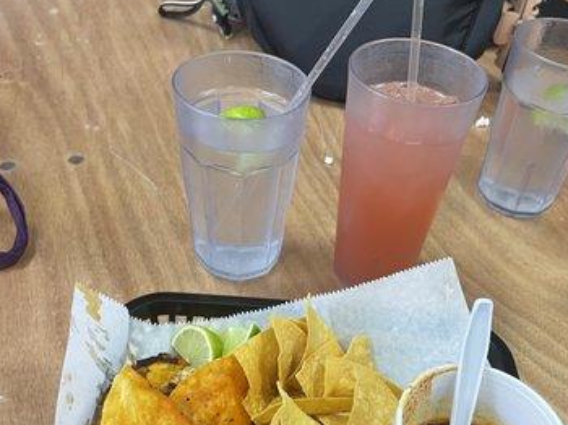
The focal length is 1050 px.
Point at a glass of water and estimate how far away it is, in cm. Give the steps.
Position in the image: (239, 156)
Opposite edges: (237, 51), (239, 279)
Size in the image = √((239 - 237)² + (279 - 51)²) = 228 px
True size ≈ 15.0 cm
Distance = focal length × true size / size in the image = 1050 × 15.0 / 228 = 69.1 cm
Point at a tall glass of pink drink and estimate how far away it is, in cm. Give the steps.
Position in the image: (400, 153)
Opposite edges: (361, 279), (429, 42)
Size in the image = √((429 - 361)² + (279 - 42)²) = 247 px
True size ≈ 15.7 cm
Distance = focal length × true size / size in the image = 1050 × 15.7 / 247 = 66.7 cm
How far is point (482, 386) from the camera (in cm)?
57.4
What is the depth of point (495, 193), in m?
0.809
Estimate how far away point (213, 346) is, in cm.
63.7
